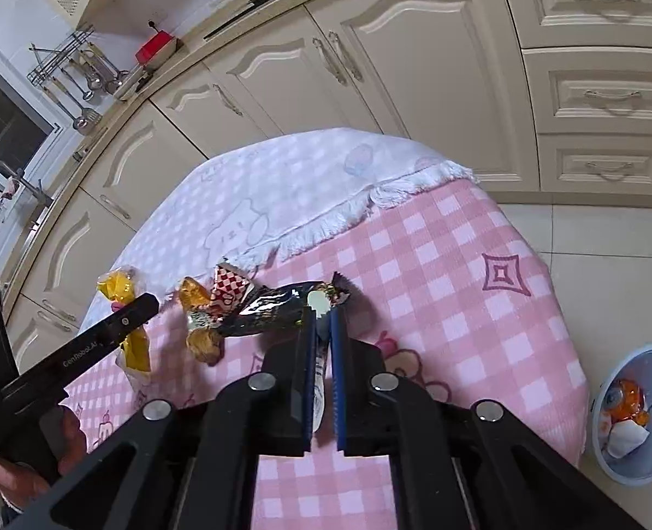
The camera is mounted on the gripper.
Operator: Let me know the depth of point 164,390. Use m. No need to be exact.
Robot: The depth is 0.24 meters.
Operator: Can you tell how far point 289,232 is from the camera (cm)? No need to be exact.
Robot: Roughly 26 centimeters from the viewpoint.
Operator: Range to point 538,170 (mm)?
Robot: Estimated at 730 millimeters.
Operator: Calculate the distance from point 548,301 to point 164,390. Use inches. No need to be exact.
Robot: My estimate is 11 inches.
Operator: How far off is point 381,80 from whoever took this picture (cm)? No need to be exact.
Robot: It's 69 centimeters away.
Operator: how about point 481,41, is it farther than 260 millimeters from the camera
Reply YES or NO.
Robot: YES
